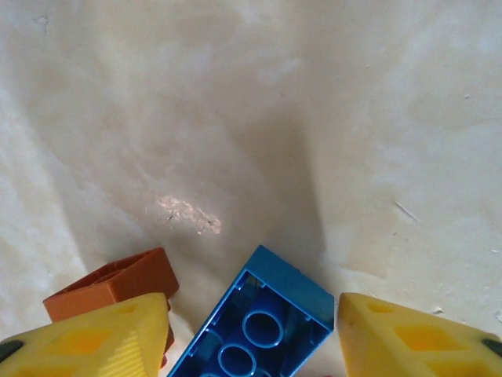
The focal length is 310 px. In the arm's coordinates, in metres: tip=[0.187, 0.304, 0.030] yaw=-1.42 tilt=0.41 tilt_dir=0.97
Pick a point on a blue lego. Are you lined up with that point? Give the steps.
Blue lego: pixel (263, 331)
Spot straight below the gripper: (255, 304)
Error right in the picture ~ 0.002 m
Error up in the picture ~ -0.009 m
Picture right, in the arm's axes = (cos(yaw), sin(yaw)) = (cos(-1.42), sin(-1.42)) = (0.150, -0.989)
Picture up, in the arm's axes = (-sin(yaw), cos(yaw)) = (0.989, 0.150)
Move = error right * picture right + error up * picture up = 0.002 * (0.150, -0.989) + (-0.009) * (0.989, 0.150) = (-0.009, -0.003) m
Target = tip + move = (0.187, 0.304) + (-0.009, -0.003) = (0.178, 0.301) m
Distance to move = sqrt((-0.009)**2 + (-0.003)**2) = 0.009 m
Lined up (within 0.02 m)? 0.009 < 0.02, so yes
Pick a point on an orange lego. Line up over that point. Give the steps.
Orange lego: pixel (118, 287)
Spot straight below the gripper: (255, 304)
Error right in the picture ~ -0.044 m
Error up in the picture ~ 0.004 m
Picture right, in the arm's axes = (cos(yaw), sin(yaw)) = (cos(-1.42), sin(-1.42)) = (0.150, -0.989)
Picture up, in the arm's axes = (-sin(yaw), cos(yaw)) = (0.989, 0.150)
Move = error right * picture right + error up * picture up = -0.044 * (0.150, -0.989) + 0.004 * (0.989, 0.150) = (-0.003, 0.044) m
Target = tip + move = (0.187, 0.304) + (-0.003, 0.044) = (0.184, 0.348) m
Distance to move = sqrt((-0.003)**2 + 0.044**2) = 0.044 m
Lined up to begin with (within 0.02 m)? 0.044 >= 0.02, so no
